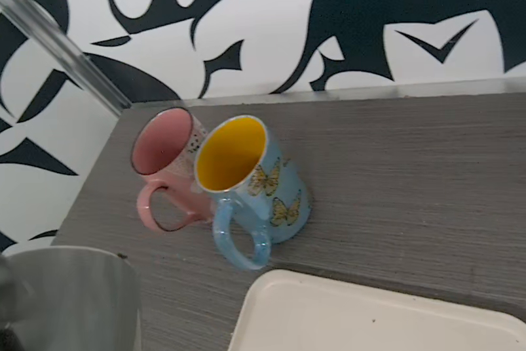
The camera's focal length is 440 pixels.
Is the width of the blue butterfly-print mug at (274, 212) under 5.1 inches? Answer: Yes.
In the image, does the blue butterfly-print mug at (274, 212) appear up or down from the pink mug at (156, 154)? Answer: Down.
Which way across the photo must the blue butterfly-print mug at (274, 212) be dragged so that it reaches the pink mug at (156, 154)? Answer right or left. Answer: Left.
